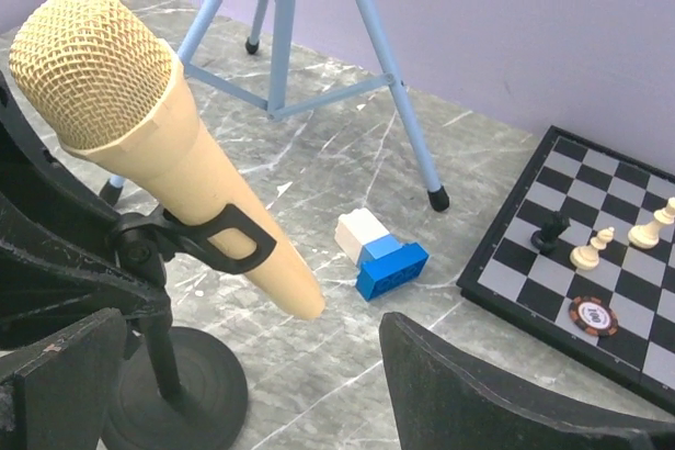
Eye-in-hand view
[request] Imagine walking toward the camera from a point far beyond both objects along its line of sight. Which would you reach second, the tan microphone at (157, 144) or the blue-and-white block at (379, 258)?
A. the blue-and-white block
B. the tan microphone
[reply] B
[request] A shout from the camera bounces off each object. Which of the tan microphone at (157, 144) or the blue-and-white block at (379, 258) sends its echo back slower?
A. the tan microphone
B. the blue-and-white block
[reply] B
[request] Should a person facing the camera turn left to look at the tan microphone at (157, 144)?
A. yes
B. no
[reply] B
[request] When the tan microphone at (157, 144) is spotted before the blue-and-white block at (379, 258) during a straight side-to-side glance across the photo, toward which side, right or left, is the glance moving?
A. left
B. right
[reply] B
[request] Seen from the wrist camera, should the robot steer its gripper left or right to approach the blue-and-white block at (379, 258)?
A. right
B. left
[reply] A
